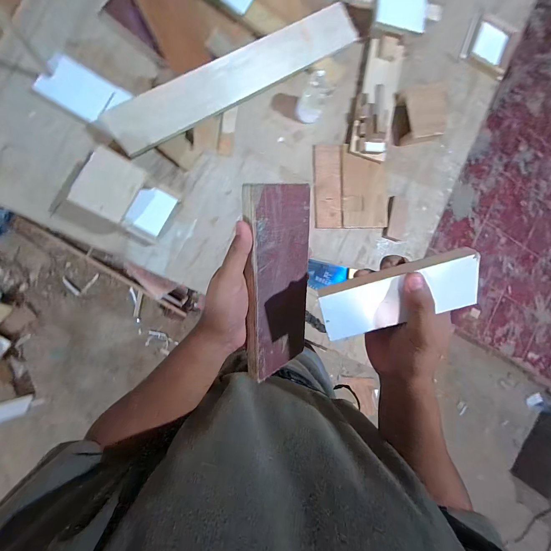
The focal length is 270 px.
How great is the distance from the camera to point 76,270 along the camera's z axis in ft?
4.288

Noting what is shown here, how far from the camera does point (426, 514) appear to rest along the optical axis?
8.82 inches

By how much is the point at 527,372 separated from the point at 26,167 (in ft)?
8.101

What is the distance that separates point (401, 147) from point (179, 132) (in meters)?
0.589

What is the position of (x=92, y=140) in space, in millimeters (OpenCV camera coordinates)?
(-424, -312, 627)

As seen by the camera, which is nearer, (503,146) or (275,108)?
(275,108)

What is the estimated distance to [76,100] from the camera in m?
0.602

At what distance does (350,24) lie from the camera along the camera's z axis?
0.694 metres

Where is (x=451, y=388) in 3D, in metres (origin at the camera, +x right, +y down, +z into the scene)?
(1.050, 0.672, 1.614)

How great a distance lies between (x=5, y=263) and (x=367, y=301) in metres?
1.671

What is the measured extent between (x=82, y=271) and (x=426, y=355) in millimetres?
1515

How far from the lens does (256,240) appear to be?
10.16 inches

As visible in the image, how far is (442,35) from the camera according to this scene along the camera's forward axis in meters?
0.763

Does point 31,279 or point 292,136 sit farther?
point 31,279

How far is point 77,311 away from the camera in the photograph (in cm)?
133.1

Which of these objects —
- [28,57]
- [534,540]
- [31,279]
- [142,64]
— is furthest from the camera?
[534,540]

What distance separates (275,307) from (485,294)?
166.2 centimetres

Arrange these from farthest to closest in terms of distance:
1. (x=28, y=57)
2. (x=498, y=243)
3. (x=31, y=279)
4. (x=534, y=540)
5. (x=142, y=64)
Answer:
1. (x=534, y=540)
2. (x=498, y=243)
3. (x=31, y=279)
4. (x=142, y=64)
5. (x=28, y=57)

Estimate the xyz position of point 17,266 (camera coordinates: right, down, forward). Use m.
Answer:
(-1.194, -0.042, 1.253)

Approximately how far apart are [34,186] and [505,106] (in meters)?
2.201

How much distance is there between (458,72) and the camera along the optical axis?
77.2 centimetres

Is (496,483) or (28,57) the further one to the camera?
(496,483)

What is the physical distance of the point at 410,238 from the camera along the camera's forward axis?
0.773 m
